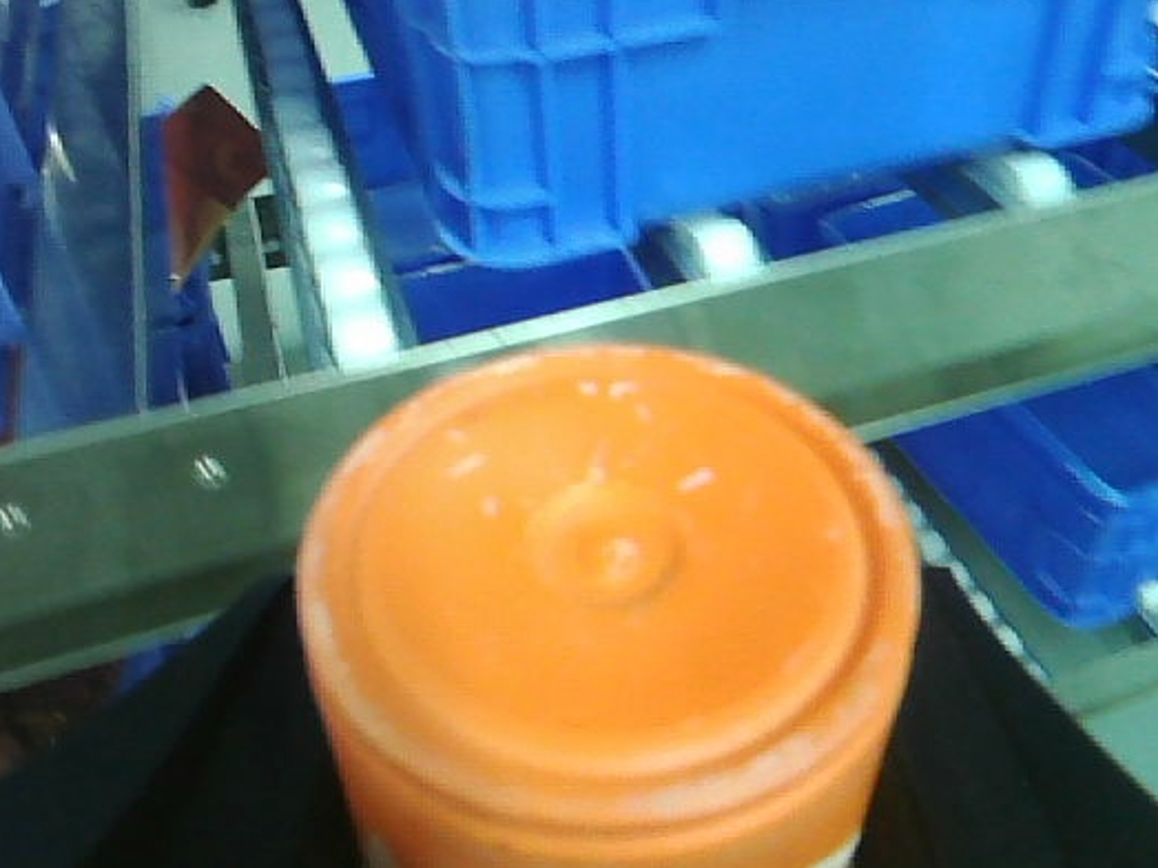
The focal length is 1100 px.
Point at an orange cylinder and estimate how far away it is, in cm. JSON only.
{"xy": [614, 579], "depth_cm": 8.5}
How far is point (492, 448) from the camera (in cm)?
9.4
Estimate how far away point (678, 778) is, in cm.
7.3
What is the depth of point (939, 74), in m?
0.442
